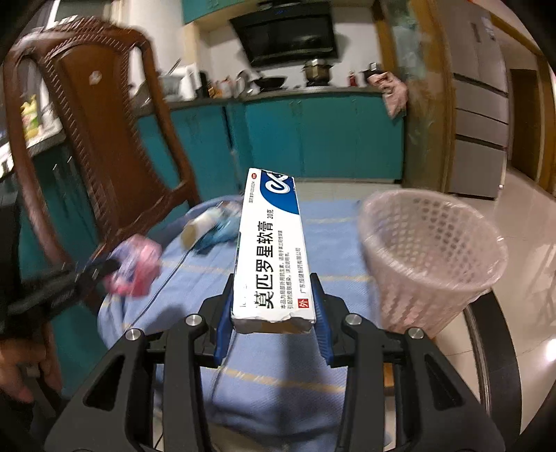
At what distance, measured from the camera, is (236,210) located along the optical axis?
381 mm

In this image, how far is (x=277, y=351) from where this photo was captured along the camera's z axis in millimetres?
203

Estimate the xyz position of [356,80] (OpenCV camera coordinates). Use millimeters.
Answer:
(765, -1369, 1568)

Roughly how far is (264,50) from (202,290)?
2.173 m

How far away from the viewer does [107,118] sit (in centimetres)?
28.3

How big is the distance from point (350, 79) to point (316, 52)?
41.6cm

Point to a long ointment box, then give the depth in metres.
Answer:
(270, 249), 0.111 metres

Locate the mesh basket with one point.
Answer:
(427, 257)

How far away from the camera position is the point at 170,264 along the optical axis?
0.374 metres

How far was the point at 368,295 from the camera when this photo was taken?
0.250 m

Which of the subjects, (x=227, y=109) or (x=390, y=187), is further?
(x=390, y=187)

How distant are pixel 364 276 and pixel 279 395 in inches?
7.62

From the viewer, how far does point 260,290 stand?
92 mm

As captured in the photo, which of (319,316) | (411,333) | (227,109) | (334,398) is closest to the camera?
(411,333)

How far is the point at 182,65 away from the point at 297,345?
227.5 centimetres

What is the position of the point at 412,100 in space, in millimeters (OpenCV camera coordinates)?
(965, -881, 1082)

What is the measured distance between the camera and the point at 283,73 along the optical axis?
1.703 metres

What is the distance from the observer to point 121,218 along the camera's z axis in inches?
12.48

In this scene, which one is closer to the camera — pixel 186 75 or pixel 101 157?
pixel 101 157
